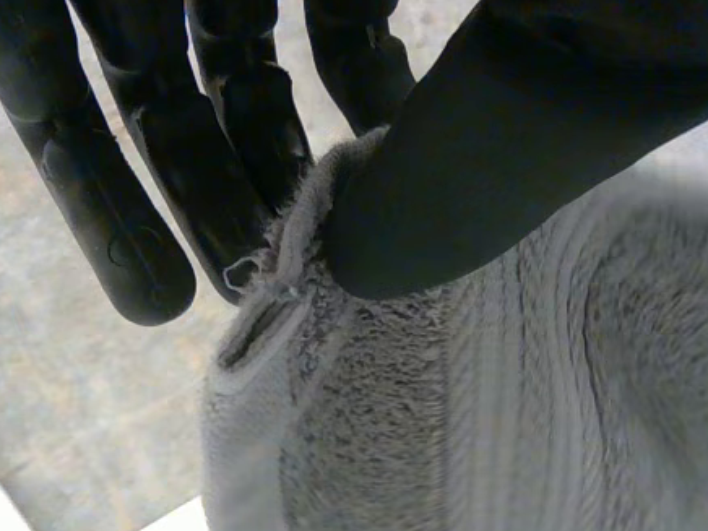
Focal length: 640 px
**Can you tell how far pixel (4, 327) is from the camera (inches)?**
27 in.

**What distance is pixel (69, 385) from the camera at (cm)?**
69 cm.

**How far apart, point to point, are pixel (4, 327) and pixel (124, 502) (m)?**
0.24 m.

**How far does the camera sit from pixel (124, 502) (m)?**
0.71 m.

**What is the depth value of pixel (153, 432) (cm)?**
71 cm.

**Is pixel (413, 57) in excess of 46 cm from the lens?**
Yes.

